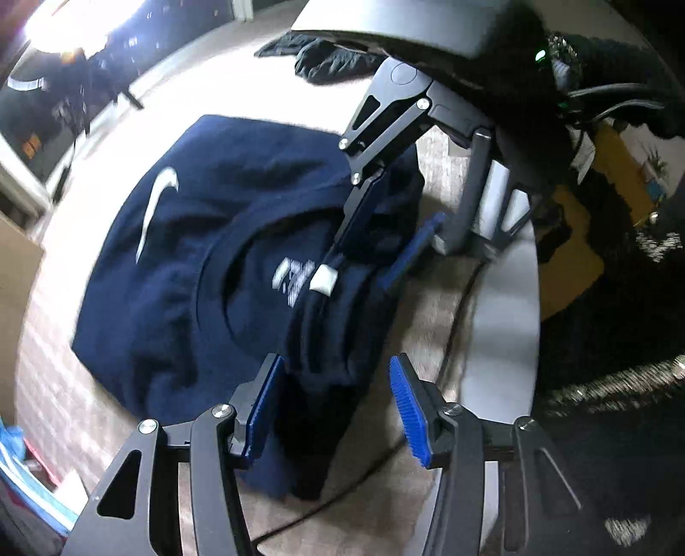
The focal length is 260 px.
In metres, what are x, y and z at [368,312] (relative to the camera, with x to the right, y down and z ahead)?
(0.016, 0.012, 0.138)

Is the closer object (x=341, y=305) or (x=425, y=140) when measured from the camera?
(x=341, y=305)

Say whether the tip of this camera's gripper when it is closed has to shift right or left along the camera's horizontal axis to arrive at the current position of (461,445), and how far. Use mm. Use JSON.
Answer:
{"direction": "right", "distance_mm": 34}

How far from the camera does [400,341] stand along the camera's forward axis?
0.475 ft

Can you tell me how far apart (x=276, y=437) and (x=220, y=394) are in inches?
1.55

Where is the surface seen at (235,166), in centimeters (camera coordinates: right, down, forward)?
(-7.6, -9.0, 16.8)

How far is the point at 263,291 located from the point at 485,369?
14.1cm

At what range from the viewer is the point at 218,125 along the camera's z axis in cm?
18.3

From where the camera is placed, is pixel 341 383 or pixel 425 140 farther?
pixel 425 140

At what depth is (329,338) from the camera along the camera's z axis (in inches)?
5.18

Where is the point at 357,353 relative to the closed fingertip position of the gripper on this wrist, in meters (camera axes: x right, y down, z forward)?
(0.010, -0.002, 0.001)

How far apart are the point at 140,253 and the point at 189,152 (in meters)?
0.09

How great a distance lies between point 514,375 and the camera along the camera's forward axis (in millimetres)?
139

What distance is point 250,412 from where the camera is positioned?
0.247 feet

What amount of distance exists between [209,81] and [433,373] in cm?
41.7

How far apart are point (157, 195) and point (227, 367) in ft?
0.48

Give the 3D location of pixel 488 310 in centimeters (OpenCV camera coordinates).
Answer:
(9.8, 1.4, 15.2)

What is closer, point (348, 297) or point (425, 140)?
point (348, 297)

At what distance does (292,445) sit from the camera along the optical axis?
0.387 ft

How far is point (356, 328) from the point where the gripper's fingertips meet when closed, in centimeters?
1.8

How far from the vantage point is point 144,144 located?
0.658 feet

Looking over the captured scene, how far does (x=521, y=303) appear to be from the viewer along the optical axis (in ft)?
0.51

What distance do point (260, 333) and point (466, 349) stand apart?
0.12m

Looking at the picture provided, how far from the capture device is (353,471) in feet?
0.40

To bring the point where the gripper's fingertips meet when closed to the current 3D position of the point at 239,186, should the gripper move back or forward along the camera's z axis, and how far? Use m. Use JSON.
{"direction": "forward", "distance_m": 0.035}
